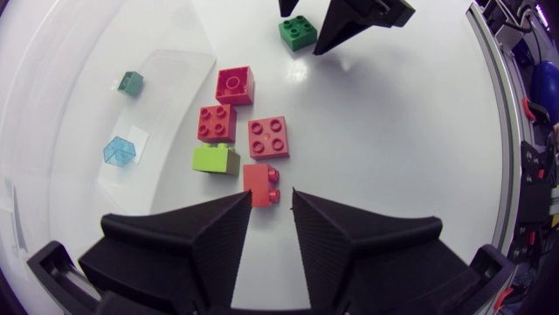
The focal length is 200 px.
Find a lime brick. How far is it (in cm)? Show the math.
Position in the image: (217, 159)
Endpoints: (214, 172), (218, 143)
Size in the image = √((218 − 214)² + (172 − 143)²) = 29 px
Real size ≈ 2.4 cm
Depth = focal length × real size / size in the image = 200 × 2.4 / 29 = 16.6 cm
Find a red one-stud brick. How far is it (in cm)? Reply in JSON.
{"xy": [233, 85], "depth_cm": 18.6}
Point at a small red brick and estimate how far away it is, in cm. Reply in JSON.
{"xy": [261, 185], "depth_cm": 14.2}
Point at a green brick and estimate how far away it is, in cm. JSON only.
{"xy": [298, 32], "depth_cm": 18.2}
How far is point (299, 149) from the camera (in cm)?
17.5
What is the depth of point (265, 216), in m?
0.166
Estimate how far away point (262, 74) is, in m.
0.199
